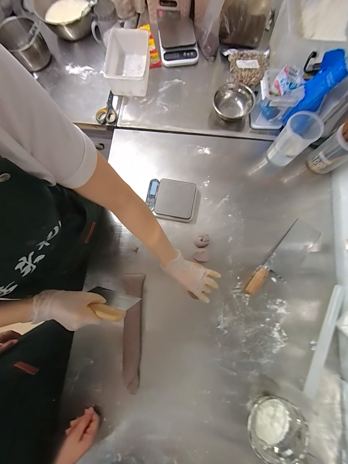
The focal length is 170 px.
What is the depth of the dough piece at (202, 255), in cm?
54.8
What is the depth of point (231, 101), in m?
0.60
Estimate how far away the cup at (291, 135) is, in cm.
56.2
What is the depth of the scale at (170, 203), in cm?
58.1
